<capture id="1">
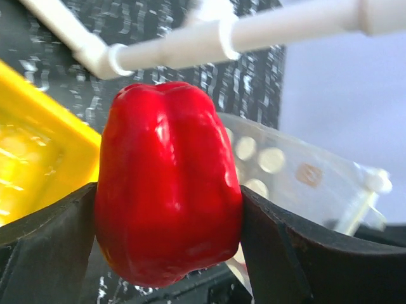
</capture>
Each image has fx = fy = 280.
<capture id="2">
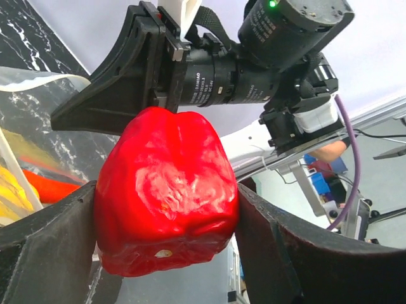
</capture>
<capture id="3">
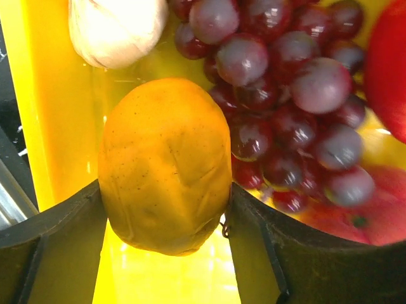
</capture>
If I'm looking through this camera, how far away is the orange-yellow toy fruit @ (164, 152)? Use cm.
10.4

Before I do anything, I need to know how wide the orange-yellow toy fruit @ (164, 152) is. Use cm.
5.5

